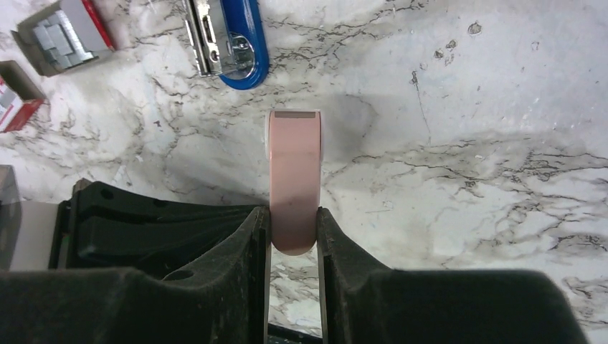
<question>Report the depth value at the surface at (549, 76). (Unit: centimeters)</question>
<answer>Roughly 15.0 cm</answer>
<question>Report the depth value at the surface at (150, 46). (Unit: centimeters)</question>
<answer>Roughly 21.7 cm</answer>
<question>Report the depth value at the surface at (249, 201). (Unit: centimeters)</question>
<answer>Roughly 25.3 cm</answer>
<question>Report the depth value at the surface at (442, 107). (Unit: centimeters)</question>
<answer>Roughly 17.3 cm</answer>
